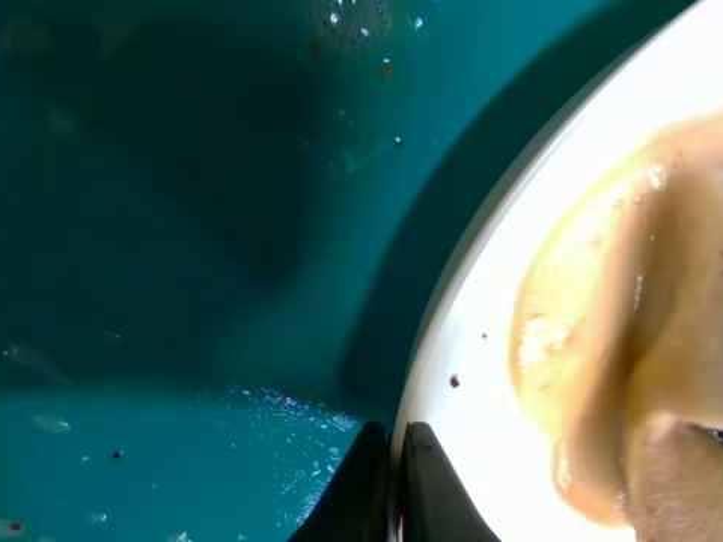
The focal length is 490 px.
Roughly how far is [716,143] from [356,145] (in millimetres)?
72

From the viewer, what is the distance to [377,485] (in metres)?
0.070

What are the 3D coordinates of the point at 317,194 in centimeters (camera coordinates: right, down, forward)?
(-0.7, -1.3, 8.3)

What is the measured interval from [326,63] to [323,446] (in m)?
0.075

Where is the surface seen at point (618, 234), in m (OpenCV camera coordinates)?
(0.052, -0.007, 0.095)

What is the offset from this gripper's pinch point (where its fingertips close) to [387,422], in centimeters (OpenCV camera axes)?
(0.0, -0.2, 1.0)

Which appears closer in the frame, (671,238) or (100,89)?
(100,89)

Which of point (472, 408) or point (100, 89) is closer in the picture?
point (100, 89)

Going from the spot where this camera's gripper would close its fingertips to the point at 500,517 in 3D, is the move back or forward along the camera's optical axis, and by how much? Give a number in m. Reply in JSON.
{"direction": "forward", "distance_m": 0.020}

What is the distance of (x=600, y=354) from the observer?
0.105 meters

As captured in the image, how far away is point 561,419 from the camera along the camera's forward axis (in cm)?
11.0

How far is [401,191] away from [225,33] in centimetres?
3.6

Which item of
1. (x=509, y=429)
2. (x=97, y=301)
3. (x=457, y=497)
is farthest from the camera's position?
(x=509, y=429)

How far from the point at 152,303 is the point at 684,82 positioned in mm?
103

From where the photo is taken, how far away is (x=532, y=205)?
0.292ft

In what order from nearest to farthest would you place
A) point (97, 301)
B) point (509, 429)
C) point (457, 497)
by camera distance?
point (457, 497) → point (97, 301) → point (509, 429)

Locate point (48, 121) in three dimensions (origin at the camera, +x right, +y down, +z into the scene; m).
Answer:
(-0.045, -0.022, 0.073)

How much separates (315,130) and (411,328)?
4.2 centimetres

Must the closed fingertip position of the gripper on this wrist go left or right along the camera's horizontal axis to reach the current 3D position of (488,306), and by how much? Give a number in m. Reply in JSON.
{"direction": "right", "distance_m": 0.019}

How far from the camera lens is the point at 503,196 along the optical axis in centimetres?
8.9

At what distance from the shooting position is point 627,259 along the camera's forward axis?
98 mm

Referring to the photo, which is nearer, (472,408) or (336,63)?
(336,63)

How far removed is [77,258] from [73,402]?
2.9 centimetres

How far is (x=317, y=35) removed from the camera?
7.4cm

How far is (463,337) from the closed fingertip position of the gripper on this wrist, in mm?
25

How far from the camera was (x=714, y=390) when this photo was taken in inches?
3.55

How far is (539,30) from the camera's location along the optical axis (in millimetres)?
79
